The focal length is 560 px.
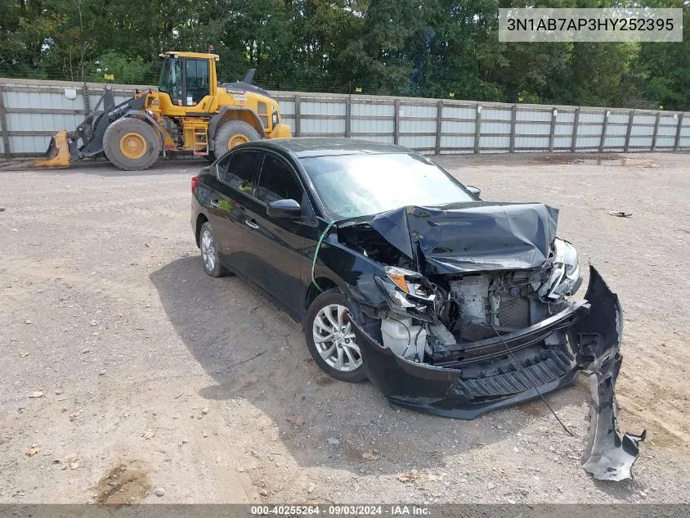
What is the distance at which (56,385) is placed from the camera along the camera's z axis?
13.2ft

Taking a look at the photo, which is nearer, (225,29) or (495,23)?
(225,29)

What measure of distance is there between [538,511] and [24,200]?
10643 millimetres

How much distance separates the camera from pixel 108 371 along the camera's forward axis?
167 inches

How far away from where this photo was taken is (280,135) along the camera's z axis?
17.2 metres

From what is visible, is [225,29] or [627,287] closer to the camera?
[627,287]

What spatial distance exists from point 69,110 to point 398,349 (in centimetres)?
1660

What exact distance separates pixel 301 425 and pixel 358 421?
37 cm

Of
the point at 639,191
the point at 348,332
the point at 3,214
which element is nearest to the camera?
the point at 348,332

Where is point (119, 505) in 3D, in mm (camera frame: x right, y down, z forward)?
(-1154, 1261, 2872)

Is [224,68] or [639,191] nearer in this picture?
[639,191]

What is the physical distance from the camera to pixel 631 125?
30.8 metres

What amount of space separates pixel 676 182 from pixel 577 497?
54.2 ft

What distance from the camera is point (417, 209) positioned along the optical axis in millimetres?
3975

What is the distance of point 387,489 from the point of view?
302 cm

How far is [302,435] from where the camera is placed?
3.52 meters

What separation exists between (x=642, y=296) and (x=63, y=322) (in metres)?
5.77

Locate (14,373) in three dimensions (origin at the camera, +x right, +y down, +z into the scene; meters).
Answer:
(-2.46, 0.85, 4.17)

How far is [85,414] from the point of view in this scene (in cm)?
368

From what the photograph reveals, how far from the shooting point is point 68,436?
11.3ft

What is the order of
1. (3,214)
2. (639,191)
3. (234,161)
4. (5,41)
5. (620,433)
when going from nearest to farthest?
(620,433), (234,161), (3,214), (639,191), (5,41)

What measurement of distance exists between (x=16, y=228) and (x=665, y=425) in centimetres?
852

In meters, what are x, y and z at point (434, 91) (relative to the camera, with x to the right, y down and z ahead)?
(5.54, -10.36, 34.69)
